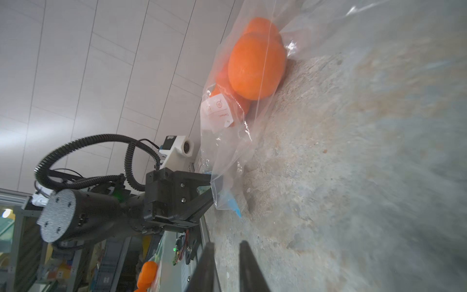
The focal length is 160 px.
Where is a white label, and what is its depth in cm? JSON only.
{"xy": [216, 112], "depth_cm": 26.0}
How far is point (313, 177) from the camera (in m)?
0.149
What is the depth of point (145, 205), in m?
0.222
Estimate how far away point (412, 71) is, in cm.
10.6
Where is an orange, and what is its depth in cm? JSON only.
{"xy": [255, 69], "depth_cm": 21.4}
